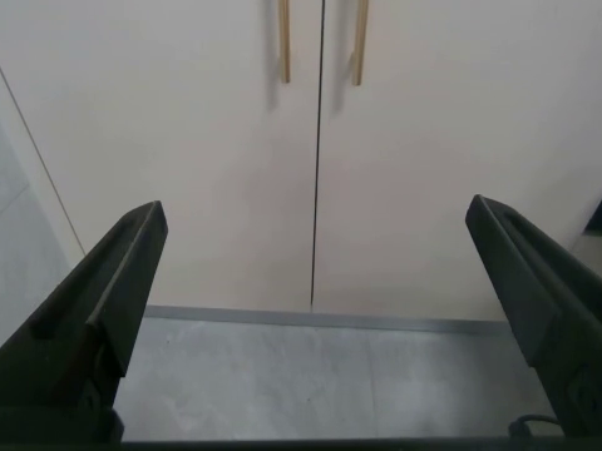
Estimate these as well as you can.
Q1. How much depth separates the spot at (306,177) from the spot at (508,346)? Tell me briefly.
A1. The difference in camera distance, the spot at (508,346) minus the spot at (306,177), is 25 centimetres.

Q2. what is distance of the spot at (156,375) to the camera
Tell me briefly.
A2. The spot at (156,375) sits 78 centimetres from the camera.

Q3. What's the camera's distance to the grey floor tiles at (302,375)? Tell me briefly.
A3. From the viewpoint of this photo, the grey floor tiles at (302,375) is 78 centimetres away.

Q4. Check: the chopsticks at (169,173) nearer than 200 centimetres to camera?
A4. This photo doesn't show any chopsticks.

